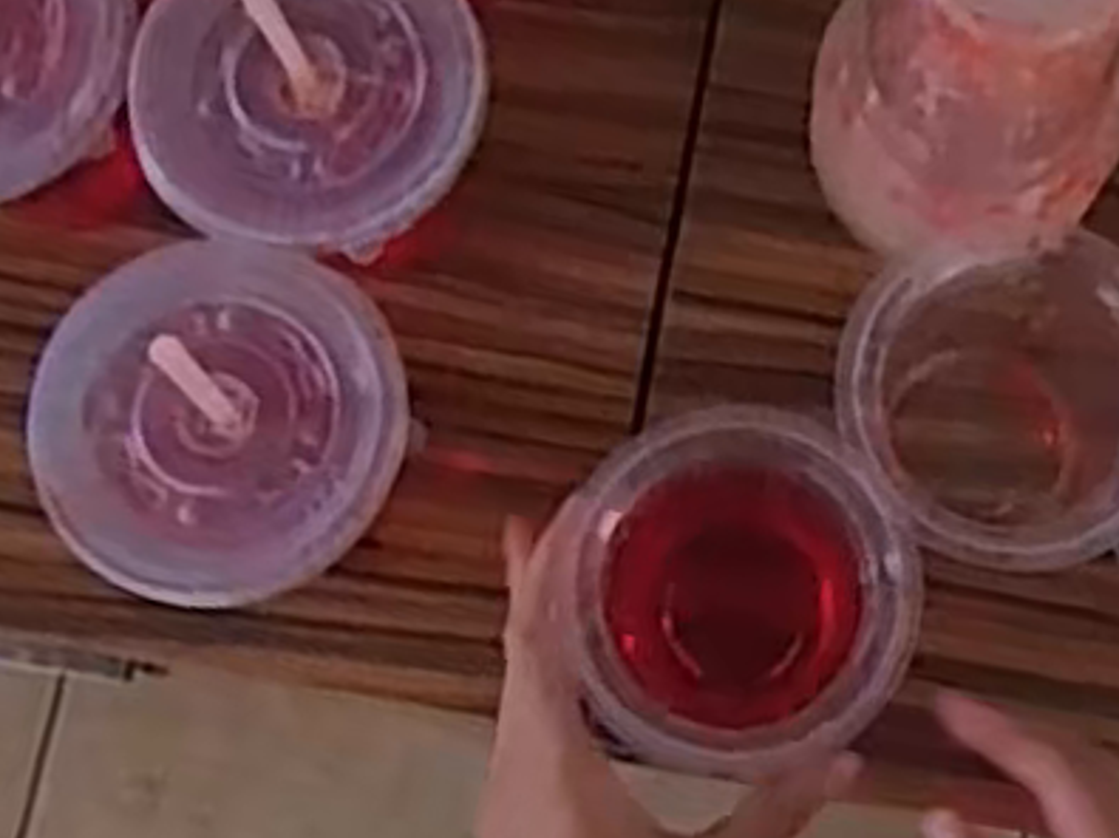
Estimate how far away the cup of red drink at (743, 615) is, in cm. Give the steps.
Opposite edges: (741, 403), (741, 782)
True span ≈ 10.0 cm
Apparent span = 782 − 403 = 379 px
Focal length ≈ 1810 px
Distance from the camera = focal length × true span ÷ apparent span = 1810 × 10.0 ÷ 379 = 47.8 cm
